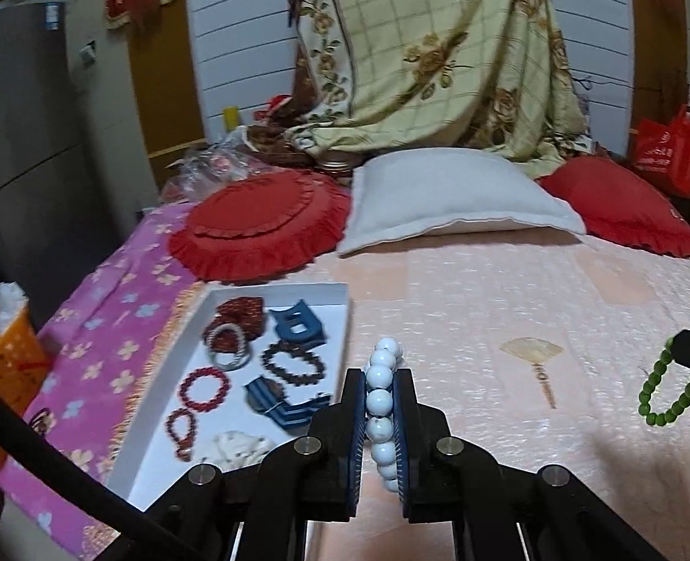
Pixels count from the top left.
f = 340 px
- Estimate the distance that separates the white tray @ (333,322) and the white pillow @ (448,201). (Unit: centimetres) Use a full sentence.
- The white tray @ (333,322) and the white pillow @ (448,201) sit about 27.3 centimetres from each other.
- distance from camera to the red round cushion @ (261,228) in centimetres? Use a full sentence.
- The z-distance from the camera to the red round cushion @ (261,228) is 53.7 centimetres.
- For this image, determine the depth of the floral blanket @ (436,29). (Unit: centimetres) Use a full sentence.
- The range from the camera to the floral blanket @ (436,29) is 82.2 centimetres.
- Given the white tray @ (333,322) and the red heart cushion @ (620,207), return the one closer to the camera. Use a full sentence.
- For the white tray @ (333,322) versus the red heart cushion @ (620,207), closer to the camera is the white tray.
